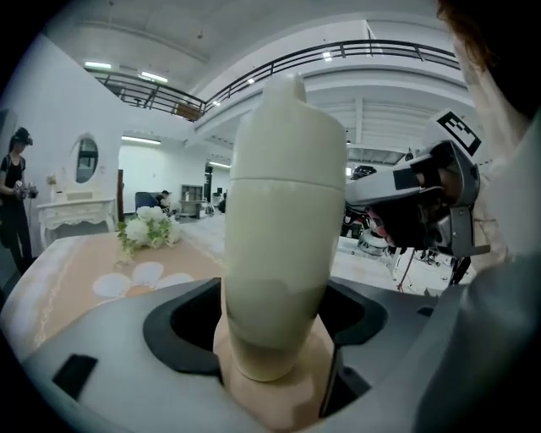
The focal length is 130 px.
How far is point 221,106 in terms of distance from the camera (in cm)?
204.8

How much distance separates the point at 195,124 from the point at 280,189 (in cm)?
413.4

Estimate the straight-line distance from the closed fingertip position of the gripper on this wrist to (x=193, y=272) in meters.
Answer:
0.176

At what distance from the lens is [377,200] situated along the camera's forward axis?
3.86 inches

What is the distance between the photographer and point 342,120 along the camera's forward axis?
1.861 m

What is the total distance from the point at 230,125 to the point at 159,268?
308.9 centimetres

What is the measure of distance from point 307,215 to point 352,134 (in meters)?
3.215

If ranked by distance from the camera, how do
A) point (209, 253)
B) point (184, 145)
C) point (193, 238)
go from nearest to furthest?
point (209, 253) → point (193, 238) → point (184, 145)

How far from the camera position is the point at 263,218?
45 mm

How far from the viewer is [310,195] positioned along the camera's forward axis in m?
0.044

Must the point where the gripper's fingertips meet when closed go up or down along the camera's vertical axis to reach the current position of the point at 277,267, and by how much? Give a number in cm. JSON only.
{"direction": "up", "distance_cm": 3.3}

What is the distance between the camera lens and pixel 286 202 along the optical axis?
4.3 centimetres

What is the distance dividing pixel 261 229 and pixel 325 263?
0.108 feet

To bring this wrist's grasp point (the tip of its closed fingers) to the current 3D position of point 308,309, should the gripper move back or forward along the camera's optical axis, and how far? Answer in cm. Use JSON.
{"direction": "back", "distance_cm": 5.4}

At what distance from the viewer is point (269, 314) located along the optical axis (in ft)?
0.167

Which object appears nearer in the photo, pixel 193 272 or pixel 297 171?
pixel 297 171

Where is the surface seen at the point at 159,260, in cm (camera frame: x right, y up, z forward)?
(-22.5, -9.2, 20.0)

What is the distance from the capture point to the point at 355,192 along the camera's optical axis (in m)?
0.118

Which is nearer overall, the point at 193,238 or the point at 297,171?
the point at 297,171

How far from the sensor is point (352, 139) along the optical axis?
2349 mm

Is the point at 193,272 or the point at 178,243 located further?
the point at 178,243

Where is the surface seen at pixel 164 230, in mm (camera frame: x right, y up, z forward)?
(-276, -40, 272)

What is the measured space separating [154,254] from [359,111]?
2520 mm

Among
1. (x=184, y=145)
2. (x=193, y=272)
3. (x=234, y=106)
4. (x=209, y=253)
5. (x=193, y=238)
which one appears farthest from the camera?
(x=184, y=145)

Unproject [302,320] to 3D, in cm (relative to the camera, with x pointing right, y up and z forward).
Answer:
(1.7, -5.7, 5.6)

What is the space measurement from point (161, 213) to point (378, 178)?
43.5 cm

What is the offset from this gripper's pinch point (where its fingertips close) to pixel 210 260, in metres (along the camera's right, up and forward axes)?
(-0.136, -0.043, 0.135)
